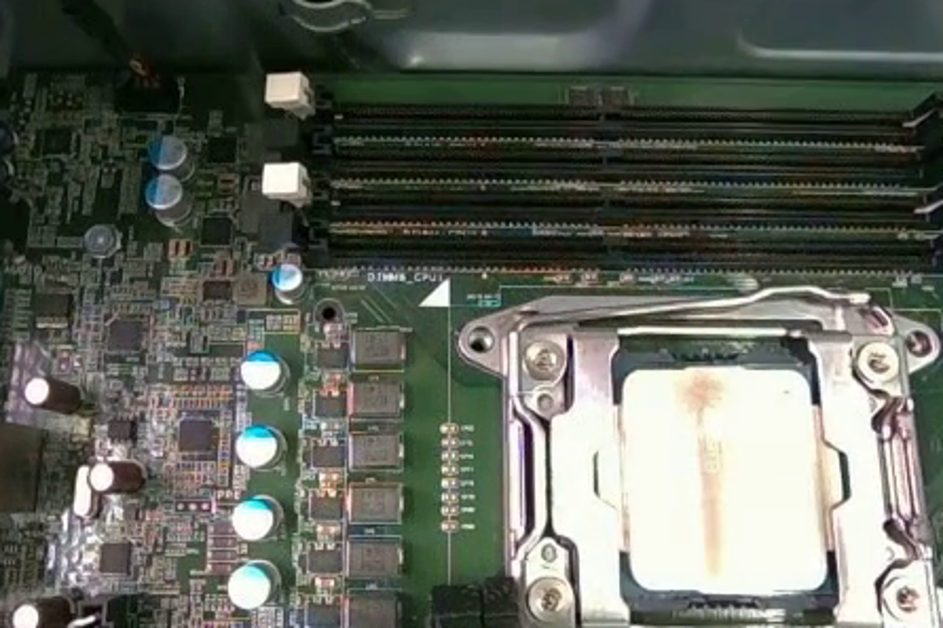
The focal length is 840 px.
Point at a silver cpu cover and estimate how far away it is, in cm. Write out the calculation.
Position in the image: (717, 514)
Opposite edges: (507, 493), (919, 477)
Apparent span = √((919 - 507)² + (493 - 477)²) = 412 px
Real span ≈ 8.3 cm
Depth = focal length · real span / apparent span = 840 · 8.3 / 412 = 16.9 cm
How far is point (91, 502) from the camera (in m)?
0.166
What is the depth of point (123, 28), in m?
0.174
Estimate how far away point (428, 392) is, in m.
0.174
